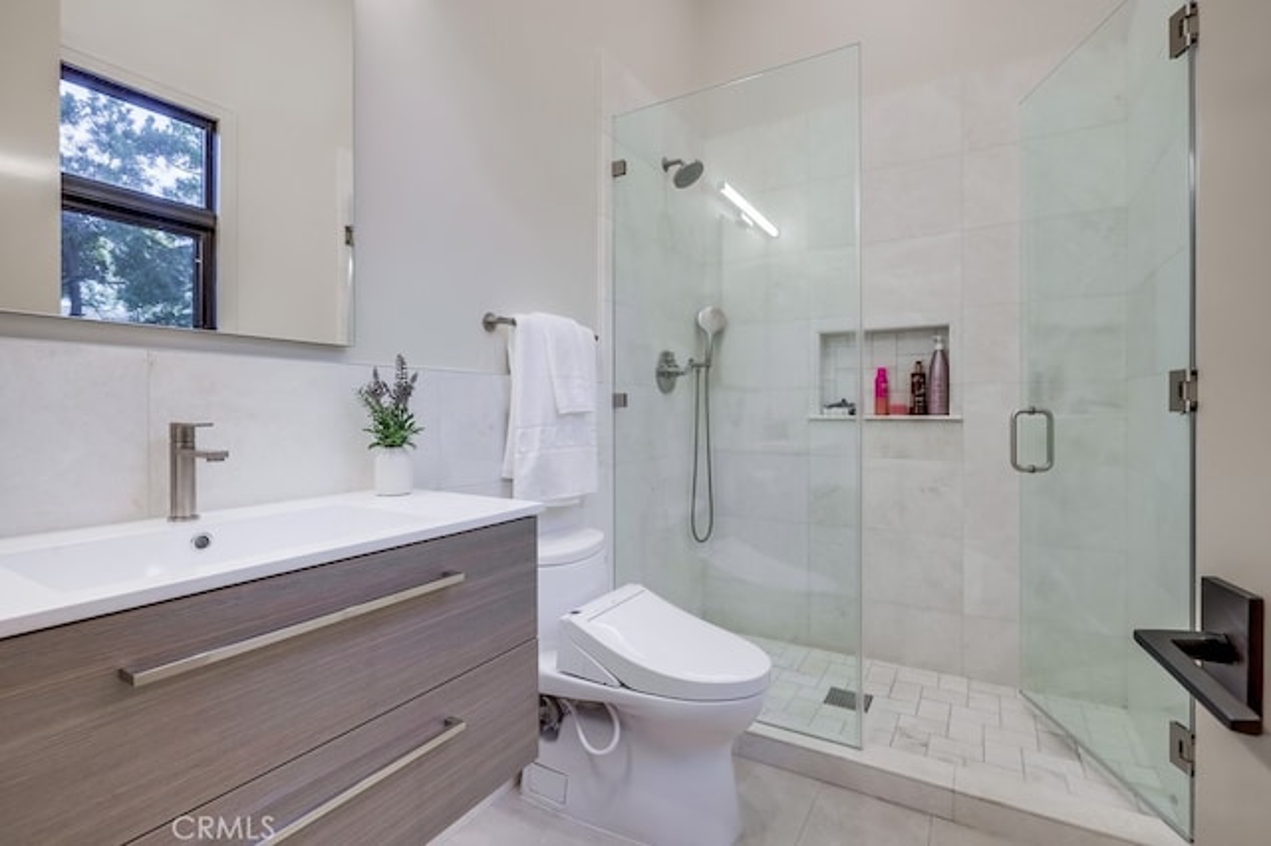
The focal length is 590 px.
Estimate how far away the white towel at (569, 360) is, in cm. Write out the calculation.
Opposite edges: (569, 318), (578, 414)
Actual span: about 28.7 cm
Span in the image = sqrt((578 - 569)^2 + (414 - 318)^2) = 96 px
Distance from the camera = focal length * actual span / span in the image = 590 * 28.7 / 96 = 176.4 cm
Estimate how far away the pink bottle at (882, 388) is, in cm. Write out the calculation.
Opposite edges: (880, 366), (881, 415)
Actual span: about 20.4 cm
Span in the image = sqrt((881 - 880)^2 + (415 - 366)^2) = 49 px
Distance from the camera = focal length * actual span / span in the image = 590 * 20.4 / 49 = 245.6 cm
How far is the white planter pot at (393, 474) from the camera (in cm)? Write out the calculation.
Opposite edges: (393, 447), (393, 496)
Actual span: about 10.5 cm
Span in the image = 496 - 447 = 49 px
Distance from the camera = focal length * actual span / span in the image = 590 * 10.5 / 49 = 126.4 cm
